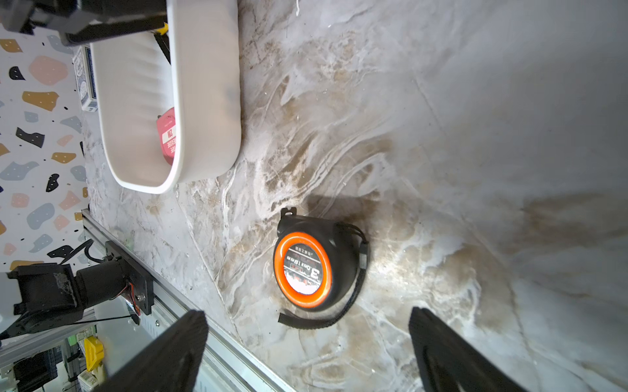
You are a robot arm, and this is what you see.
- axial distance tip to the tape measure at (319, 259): 1.6 in
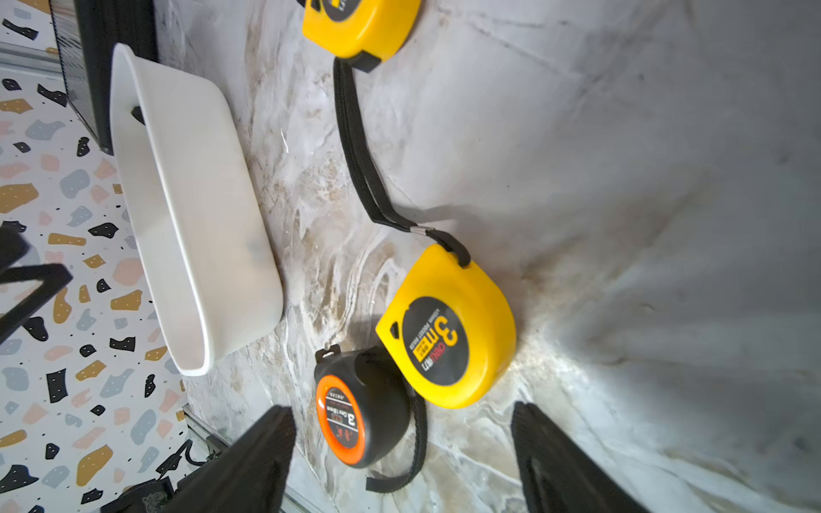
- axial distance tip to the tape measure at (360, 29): 3.0 in
